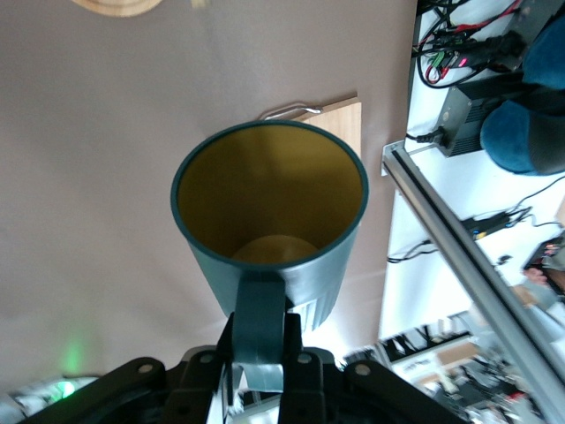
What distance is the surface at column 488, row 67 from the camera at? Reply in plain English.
The surface at column 488, row 67 is at a depth of 21.5 in.
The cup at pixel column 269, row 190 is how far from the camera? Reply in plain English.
Along the camera's viewing axis, the cup at pixel column 269, row 190 is 7.4 in out.
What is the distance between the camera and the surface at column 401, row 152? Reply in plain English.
Seen from the camera, the surface at column 401, row 152 lies at a depth of 24.7 in.
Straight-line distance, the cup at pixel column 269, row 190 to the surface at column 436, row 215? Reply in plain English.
The Euclidean distance from the cup at pixel column 269, row 190 to the surface at column 436, row 215 measures 16.7 in.
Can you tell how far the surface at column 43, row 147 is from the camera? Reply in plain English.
The distance between the camera and the surface at column 43, row 147 comes out to 17.8 in.
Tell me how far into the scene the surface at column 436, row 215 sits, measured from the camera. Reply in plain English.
The camera sees the surface at column 436, row 215 at a depth of 21.0 in.
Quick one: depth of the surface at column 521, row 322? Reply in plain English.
By my estimate, the surface at column 521, row 322 is 16.2 in from the camera.
